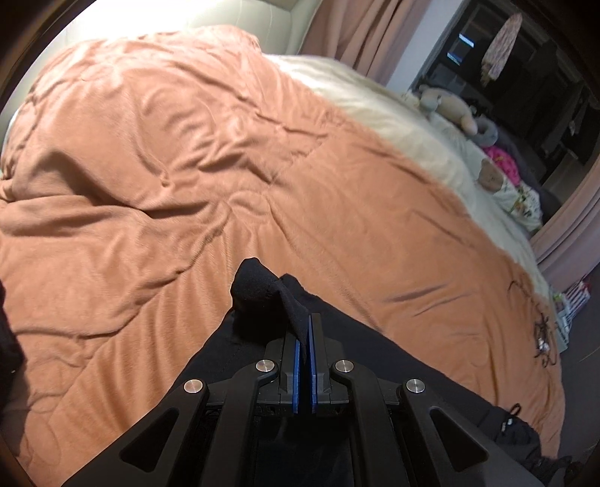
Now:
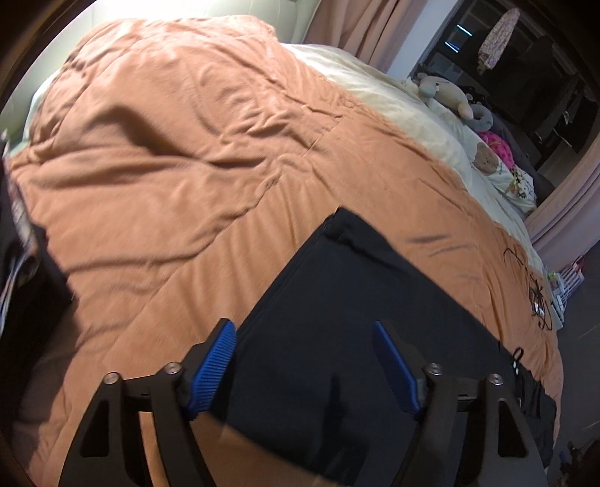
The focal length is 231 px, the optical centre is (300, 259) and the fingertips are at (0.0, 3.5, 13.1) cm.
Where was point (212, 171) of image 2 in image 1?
[147, 221]
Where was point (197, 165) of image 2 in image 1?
[133, 214]
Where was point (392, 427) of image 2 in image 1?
out of view
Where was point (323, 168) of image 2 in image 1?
[284, 208]
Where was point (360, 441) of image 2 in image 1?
out of view
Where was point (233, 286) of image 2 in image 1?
[152, 370]
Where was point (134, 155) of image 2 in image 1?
[73, 205]
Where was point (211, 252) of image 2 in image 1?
[133, 329]
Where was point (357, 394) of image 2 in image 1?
out of view
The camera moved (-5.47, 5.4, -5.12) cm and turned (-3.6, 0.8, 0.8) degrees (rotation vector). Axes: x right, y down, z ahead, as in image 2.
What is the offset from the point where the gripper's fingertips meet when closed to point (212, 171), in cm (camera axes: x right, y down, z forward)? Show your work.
Match in image 1: (147, 221)
Lens distortion: too large to triangulate
Estimated depth ≈ 23.7 cm
Right of the camera ≈ -10.0 cm
Down from the camera ≈ -10.2 cm
Offset = (right, down, depth) − fingertips = (-10.0, -10.2, 23.7) − (0.0, 3.5, 13.1) = (-10.0, -13.7, 10.6) cm
Between the fingers? no
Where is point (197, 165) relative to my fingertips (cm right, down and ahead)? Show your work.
Match in image 1: (133, 214)
Lens distortion: too large to triangulate
Estimated depth ≈ 23.4 cm
Right of the camera ≈ -12.0 cm
Down from the camera ≈ -11.1 cm
Offset = (right, down, depth) − fingertips = (-12.0, -11.1, 23.4) − (0.0, 3.5, 13.1) = (-12.0, -14.6, 10.3) cm
Between the fingers? no
